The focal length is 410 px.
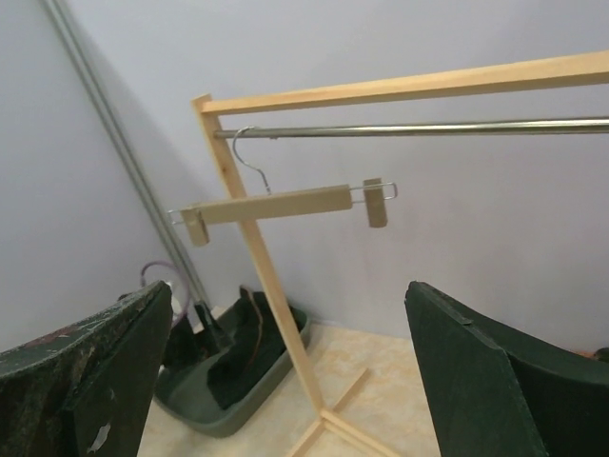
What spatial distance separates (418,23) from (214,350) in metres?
0.616

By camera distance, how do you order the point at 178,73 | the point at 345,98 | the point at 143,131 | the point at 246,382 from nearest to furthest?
the point at 345,98 < the point at 178,73 < the point at 246,382 < the point at 143,131

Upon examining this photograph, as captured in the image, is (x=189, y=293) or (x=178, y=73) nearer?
(x=178, y=73)

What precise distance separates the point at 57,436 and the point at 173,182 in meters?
0.968

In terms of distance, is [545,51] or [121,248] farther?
[121,248]

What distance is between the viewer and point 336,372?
0.851m

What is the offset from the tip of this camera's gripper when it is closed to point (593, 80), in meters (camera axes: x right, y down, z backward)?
(0.157, -0.100, -0.067)

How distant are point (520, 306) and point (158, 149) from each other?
820mm

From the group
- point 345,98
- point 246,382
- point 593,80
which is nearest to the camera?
point 593,80

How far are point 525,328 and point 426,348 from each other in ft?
2.336

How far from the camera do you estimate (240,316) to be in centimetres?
105.9

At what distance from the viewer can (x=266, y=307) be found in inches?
40.92

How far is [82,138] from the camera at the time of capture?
921 millimetres

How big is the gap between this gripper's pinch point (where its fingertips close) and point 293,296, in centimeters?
88.0

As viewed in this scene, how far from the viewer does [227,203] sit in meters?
0.493

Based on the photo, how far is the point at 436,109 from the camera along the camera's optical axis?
61.6 cm

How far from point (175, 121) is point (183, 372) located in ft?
1.865

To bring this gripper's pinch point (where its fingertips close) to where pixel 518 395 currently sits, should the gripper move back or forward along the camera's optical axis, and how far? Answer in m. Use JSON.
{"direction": "back", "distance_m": 0.073}

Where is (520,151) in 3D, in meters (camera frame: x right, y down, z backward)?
(0.310, -0.109, -0.587)

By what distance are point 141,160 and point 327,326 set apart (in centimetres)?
60.9

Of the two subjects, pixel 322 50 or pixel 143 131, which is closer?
pixel 322 50

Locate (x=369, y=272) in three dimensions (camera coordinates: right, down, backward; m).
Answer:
(0.134, 0.091, -0.850)

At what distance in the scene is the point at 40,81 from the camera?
84.8 centimetres

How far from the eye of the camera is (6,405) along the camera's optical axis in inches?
2.43

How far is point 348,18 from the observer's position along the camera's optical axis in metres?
0.592

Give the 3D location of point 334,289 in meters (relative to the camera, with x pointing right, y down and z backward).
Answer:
(0.068, 0.139, -0.932)

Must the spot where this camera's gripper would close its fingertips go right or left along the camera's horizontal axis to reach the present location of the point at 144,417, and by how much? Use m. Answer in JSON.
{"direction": "left", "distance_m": 0.043}
